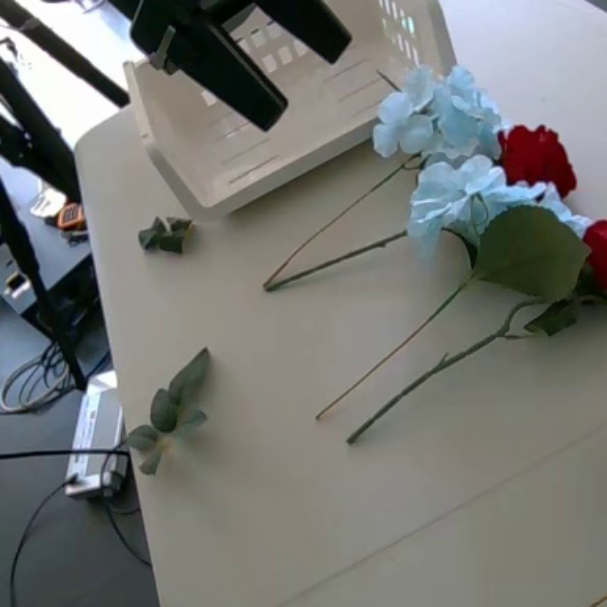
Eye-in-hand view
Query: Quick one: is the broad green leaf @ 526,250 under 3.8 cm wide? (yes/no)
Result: no
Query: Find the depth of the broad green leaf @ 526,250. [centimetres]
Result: Roughly 49.9 cm from the viewpoint.
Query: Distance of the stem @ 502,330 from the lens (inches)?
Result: Estimated at 21.5 in.
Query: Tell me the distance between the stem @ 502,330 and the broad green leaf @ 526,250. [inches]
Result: Straight line: 3.1 in.
